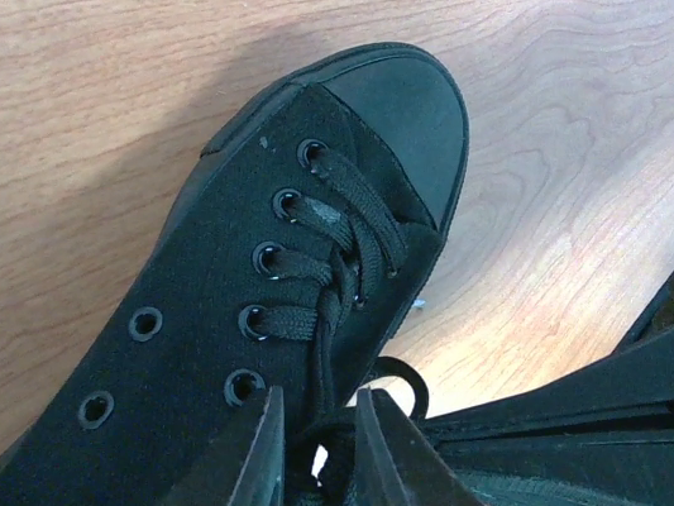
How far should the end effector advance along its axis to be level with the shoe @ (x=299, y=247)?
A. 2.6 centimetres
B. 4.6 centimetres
B
